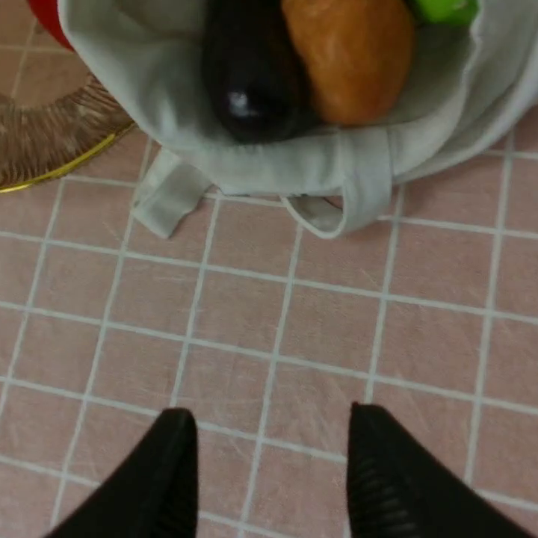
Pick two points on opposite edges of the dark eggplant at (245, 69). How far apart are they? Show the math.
True size ≈ 4.3 cm
Edge pixels: (204, 85), (296, 51)
Size in the image = √((296 − 204)² + (85 − 51)²) = 98 px
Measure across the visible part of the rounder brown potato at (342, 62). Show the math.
True size ≈ 4.9 cm
Edge pixels: (304, 62), (411, 62)
Size in the image = 411 − 304 = 107 px
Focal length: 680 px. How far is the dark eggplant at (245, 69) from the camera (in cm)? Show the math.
Depth = focal length × true size / size in the image = 680 × 4.3 / 98 = 29.8 cm
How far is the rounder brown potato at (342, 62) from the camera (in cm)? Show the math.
Depth = focal length × true size / size in the image = 680 × 4.9 / 107 = 31.1 cm
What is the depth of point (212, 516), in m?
0.33
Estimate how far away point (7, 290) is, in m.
0.38
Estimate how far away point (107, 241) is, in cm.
37.5
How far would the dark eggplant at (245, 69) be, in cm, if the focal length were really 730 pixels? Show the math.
Depth = focal length × true size / size in the image = 730 × 4.3 / 98 = 32.0 cm
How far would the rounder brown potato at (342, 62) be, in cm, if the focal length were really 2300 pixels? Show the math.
Depth = focal length × true size / size in the image = 2300 × 4.9 / 107 = 105.3 cm
